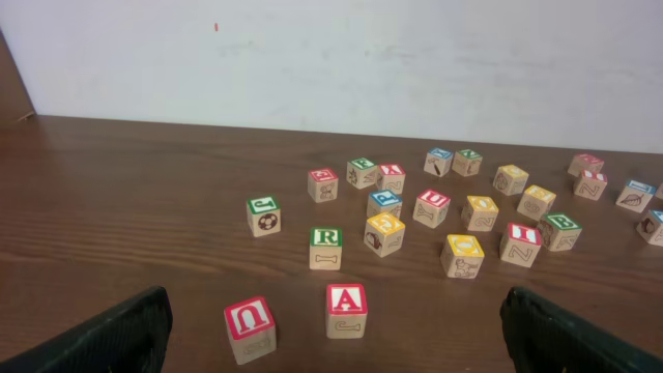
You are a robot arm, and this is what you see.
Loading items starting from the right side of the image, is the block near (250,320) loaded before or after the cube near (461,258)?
after

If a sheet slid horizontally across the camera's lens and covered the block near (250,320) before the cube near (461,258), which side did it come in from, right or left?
left

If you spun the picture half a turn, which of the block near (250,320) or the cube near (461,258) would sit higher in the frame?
the block

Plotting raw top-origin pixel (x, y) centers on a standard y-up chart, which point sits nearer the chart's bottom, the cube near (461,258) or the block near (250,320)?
the cube

